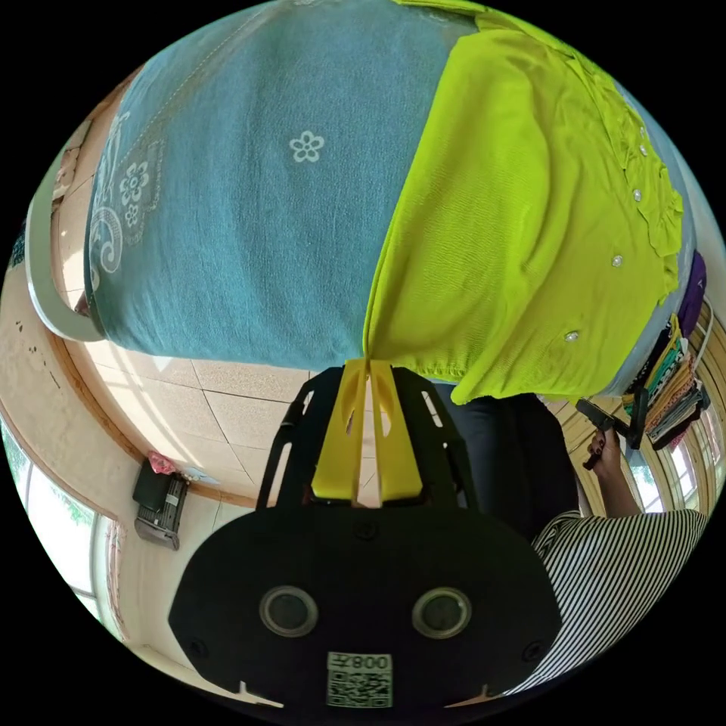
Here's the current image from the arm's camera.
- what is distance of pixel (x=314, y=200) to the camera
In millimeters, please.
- I'd say 120 mm.
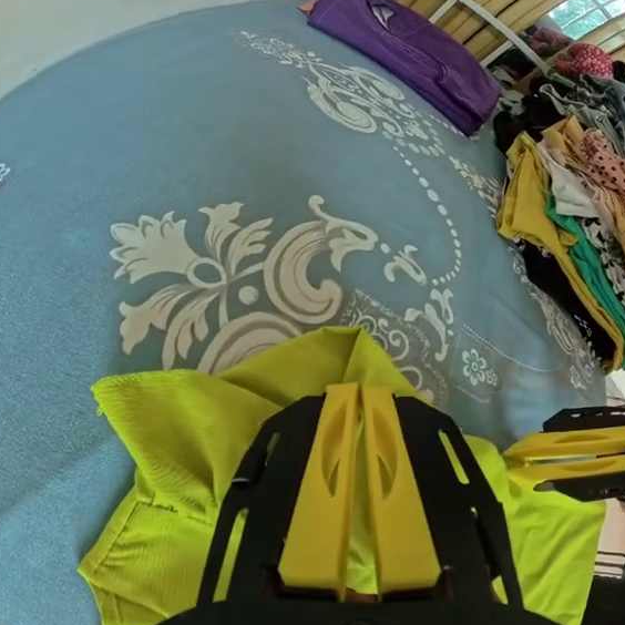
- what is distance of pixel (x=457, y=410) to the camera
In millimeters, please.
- I'd say 255 mm.
